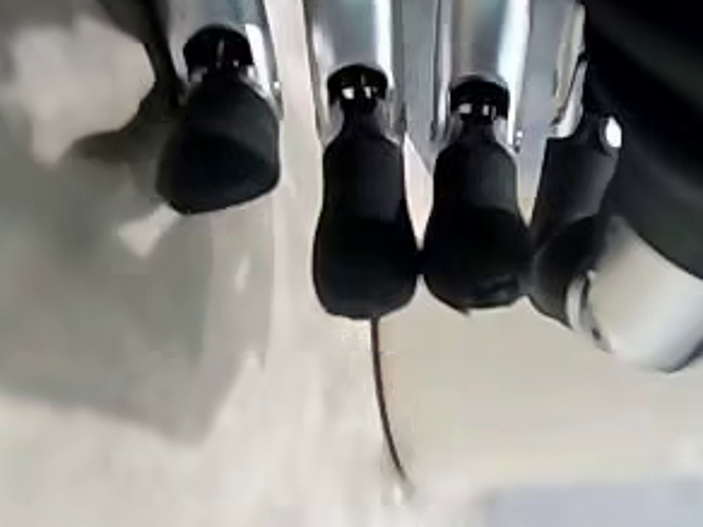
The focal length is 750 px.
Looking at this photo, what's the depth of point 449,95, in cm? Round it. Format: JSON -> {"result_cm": 14}
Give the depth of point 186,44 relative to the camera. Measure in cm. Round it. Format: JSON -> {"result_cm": 12}
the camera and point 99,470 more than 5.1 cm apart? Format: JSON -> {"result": true}
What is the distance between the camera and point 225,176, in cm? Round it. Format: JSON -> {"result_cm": 11}
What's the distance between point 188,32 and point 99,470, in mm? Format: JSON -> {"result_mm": 63}
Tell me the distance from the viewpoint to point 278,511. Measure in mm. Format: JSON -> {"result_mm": 156}
